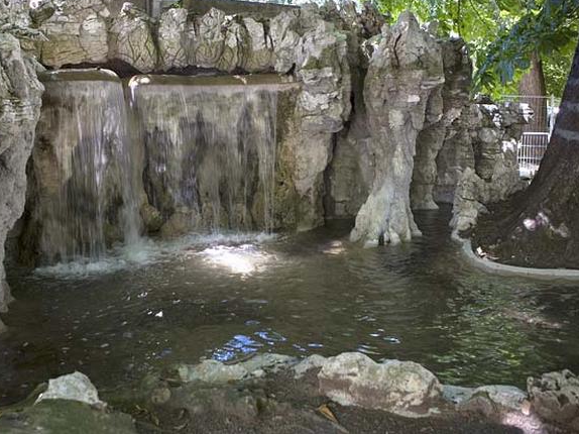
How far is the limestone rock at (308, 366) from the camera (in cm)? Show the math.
Edges: (294, 374), (328, 358)
True size ≈ 25.9 cm
Size in pixels = sqrt((328 - 294)^2 + (374 - 358)^2) = 38 px
Focal length ≈ 720 px
Distance = focal length * true size / size in pixels = 720 * 25.9 / 38 = 490.7 cm
